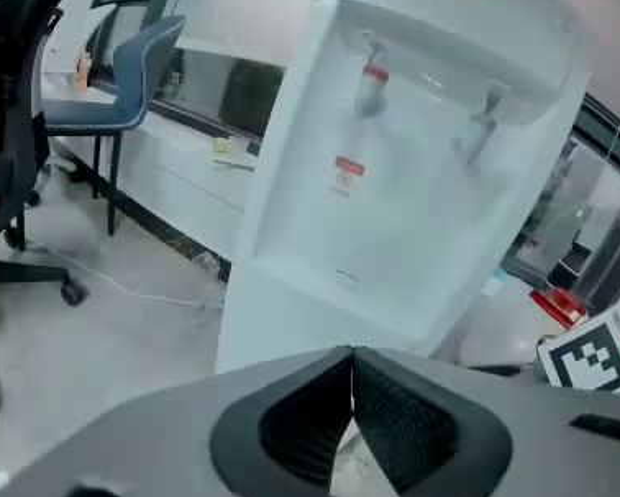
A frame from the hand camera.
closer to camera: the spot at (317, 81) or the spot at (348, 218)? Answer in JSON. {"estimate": "spot at (317, 81)"}
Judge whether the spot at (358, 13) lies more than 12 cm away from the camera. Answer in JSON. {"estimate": true}
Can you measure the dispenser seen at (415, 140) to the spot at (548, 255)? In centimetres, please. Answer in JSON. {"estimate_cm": 124.4}
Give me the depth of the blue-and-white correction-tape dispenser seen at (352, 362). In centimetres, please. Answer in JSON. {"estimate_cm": null}
